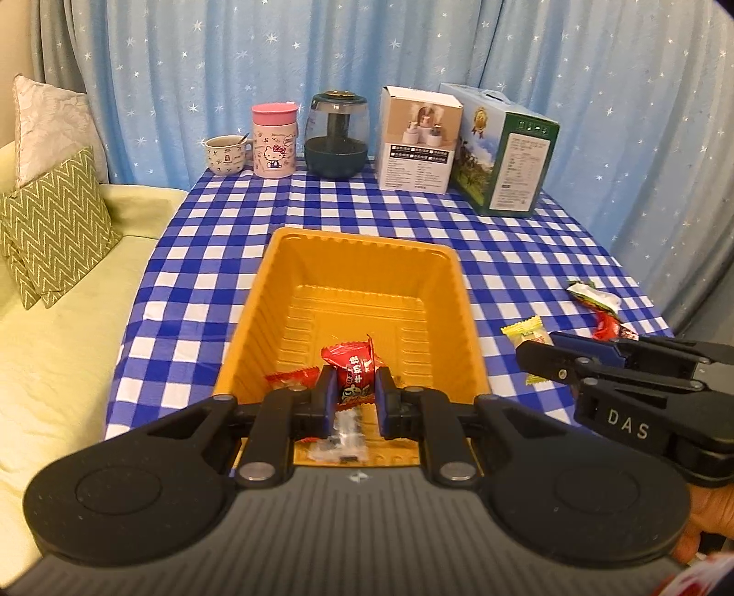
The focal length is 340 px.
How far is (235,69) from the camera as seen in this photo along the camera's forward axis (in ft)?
2.52

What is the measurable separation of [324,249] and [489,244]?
0.949ft

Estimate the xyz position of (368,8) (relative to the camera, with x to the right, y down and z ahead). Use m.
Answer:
(0.028, -0.693, 0.630)

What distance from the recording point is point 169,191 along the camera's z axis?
0.96m

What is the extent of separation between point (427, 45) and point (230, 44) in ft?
1.75

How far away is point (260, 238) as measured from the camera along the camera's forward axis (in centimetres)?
47.9

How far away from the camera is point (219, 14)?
652 millimetres

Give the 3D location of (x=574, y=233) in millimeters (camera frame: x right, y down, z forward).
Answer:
(451, -118, 600)

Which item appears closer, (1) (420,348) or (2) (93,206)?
(1) (420,348)

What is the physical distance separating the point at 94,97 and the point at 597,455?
1425 mm

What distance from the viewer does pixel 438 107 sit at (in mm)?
531

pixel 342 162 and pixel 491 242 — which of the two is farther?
pixel 342 162

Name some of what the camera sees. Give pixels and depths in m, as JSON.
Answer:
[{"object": "orange tray", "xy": [440, 257], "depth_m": 0.395}, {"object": "red candy", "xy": [353, 372], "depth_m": 0.148}]

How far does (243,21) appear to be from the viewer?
66.5 centimetres

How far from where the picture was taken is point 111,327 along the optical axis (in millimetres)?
720

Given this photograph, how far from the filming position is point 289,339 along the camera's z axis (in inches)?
14.11

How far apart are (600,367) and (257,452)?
0.502ft

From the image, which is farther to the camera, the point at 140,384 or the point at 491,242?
the point at 491,242
